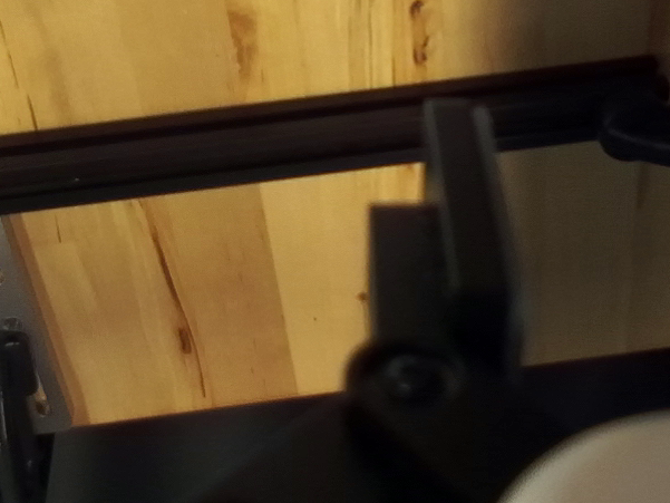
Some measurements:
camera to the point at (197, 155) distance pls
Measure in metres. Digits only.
0.400
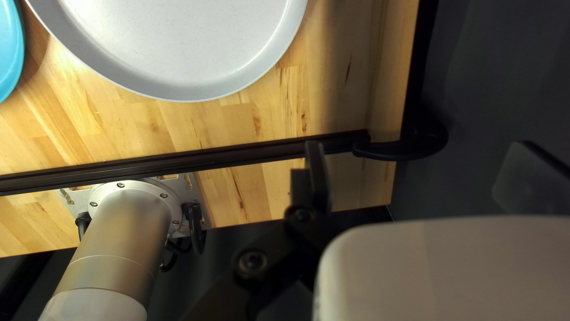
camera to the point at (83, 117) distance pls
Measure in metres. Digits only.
0.369
